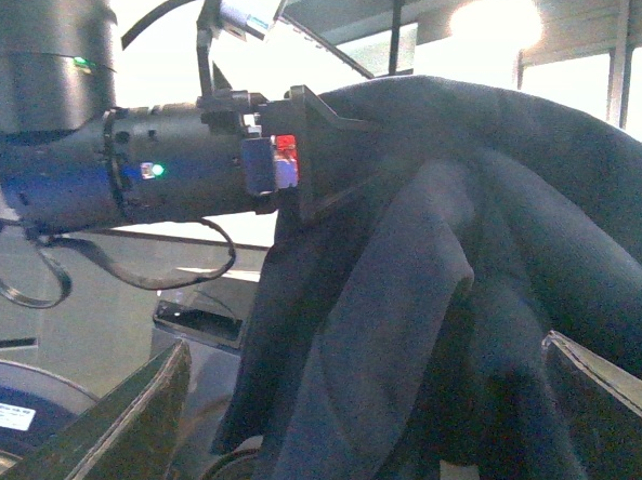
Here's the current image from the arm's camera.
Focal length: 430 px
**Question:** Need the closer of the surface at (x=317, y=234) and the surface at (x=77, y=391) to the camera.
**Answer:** The surface at (x=317, y=234).

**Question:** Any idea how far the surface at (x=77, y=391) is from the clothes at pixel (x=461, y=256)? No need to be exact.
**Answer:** About 24 inches.

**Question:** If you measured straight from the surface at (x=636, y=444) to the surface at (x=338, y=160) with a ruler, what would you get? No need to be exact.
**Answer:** About 6 inches.

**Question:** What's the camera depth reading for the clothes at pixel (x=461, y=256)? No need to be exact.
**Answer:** About 6 inches.

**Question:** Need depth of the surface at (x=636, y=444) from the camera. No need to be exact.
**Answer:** About 3 inches.

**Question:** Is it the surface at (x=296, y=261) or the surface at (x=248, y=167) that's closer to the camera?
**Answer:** The surface at (x=248, y=167).

